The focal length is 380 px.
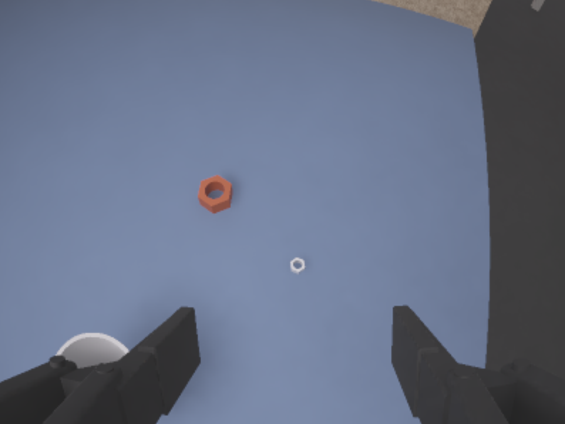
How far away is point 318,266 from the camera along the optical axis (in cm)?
36.7

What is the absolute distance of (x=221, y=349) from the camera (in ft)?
1.075

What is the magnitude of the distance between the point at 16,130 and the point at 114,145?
174mm

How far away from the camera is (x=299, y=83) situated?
483 mm

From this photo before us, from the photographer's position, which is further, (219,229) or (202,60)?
(202,60)

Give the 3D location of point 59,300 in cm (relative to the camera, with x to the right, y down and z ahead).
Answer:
(-22.8, 9.1, 34.0)

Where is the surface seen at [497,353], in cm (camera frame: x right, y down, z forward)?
(57.7, 39.9, 88.7)

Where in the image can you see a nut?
[211, 187]

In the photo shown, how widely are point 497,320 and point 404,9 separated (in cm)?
85.0

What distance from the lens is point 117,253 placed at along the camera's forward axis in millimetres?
367

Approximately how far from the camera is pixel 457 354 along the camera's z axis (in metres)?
0.324

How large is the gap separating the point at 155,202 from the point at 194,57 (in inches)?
9.19

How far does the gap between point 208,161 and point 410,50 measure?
1.164 ft

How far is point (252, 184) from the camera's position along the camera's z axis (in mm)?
409

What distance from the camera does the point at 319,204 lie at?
1.310ft

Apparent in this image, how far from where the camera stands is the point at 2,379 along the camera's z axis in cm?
29.6
